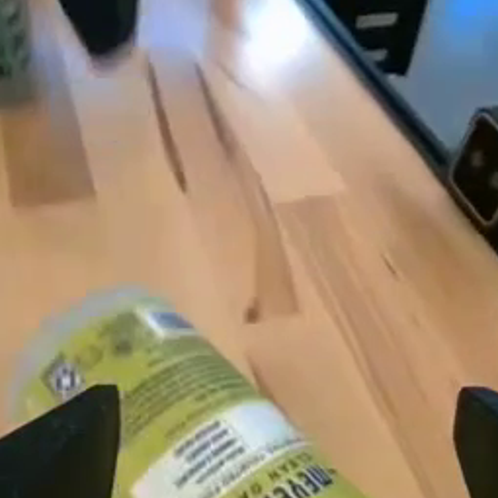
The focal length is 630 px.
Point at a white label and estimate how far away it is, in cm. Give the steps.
Pixel: (235, 442)
Endpoints: (190, 434), (231, 486)
Apparent span = √((231 − 190)² + (486 − 434)²) = 66 px
Physical span ≈ 1.9 cm
Distance from the camera = focal length × physical span ÷ apparent span = 630 × 1.9 ÷ 66 = 18.1 cm
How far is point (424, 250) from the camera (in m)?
0.33
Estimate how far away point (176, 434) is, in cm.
18.0
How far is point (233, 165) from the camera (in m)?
0.37
